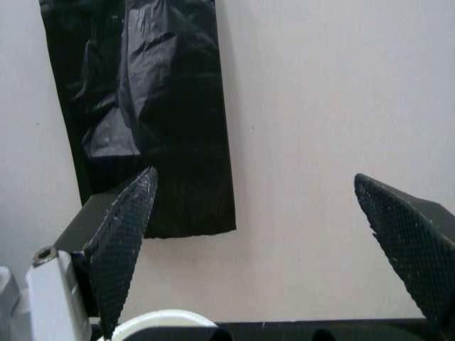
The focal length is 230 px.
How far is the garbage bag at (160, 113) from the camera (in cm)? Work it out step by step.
Real size ≈ 30.4 cm
Edges: (65, 123), (223, 107)
Apparent size = √((223 − 65)² + (123 − 107)²) = 159 px
Depth = focal length × real size / apparent size = 230 × 30.4 / 159 = 44.0 cm
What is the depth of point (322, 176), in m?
0.496
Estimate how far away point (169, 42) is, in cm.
39.4
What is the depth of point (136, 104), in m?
0.430
